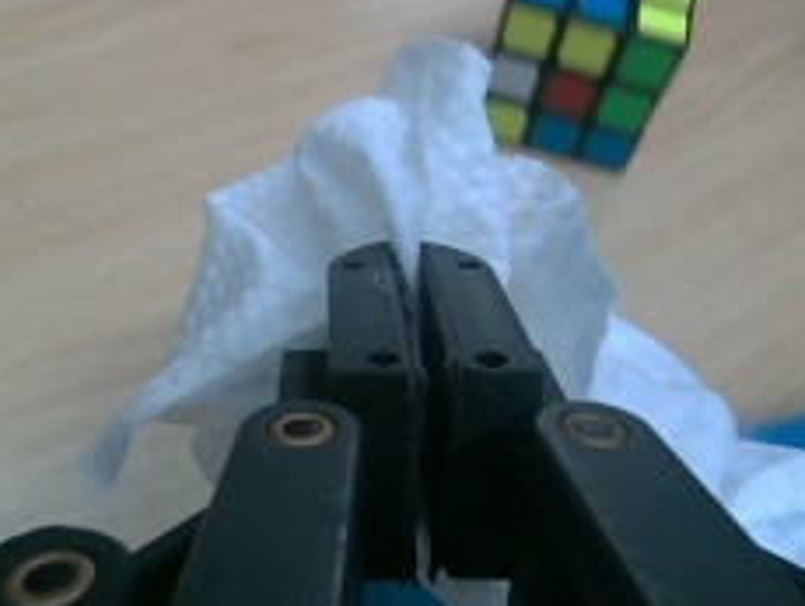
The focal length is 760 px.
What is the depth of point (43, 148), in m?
0.257
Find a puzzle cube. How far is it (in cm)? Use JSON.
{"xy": [596, 12], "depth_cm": 22.9}
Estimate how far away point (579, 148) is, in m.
0.265
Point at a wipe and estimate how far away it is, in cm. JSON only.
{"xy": [397, 173], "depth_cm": 12.4}
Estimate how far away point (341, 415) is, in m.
0.074
